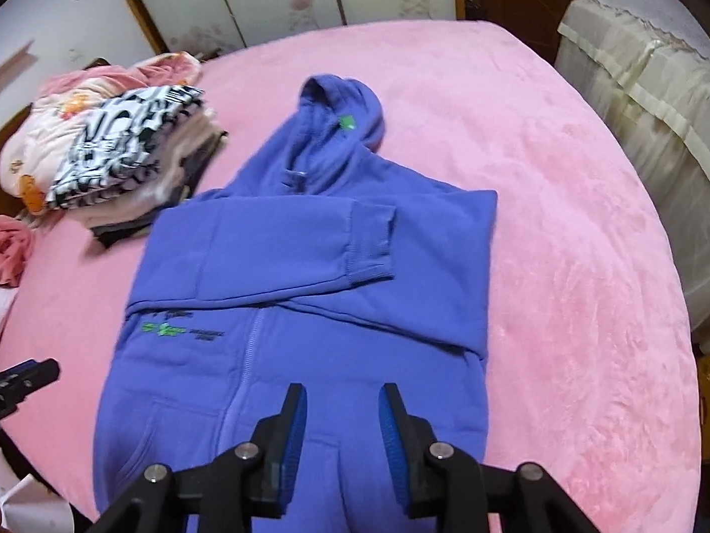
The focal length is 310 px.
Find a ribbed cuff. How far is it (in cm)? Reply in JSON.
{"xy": [367, 248], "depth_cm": 32.9}
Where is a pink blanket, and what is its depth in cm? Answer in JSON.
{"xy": [592, 382], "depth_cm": 22.4}
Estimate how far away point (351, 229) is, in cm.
34.3
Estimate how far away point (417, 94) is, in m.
0.482
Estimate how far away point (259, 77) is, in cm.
71.3
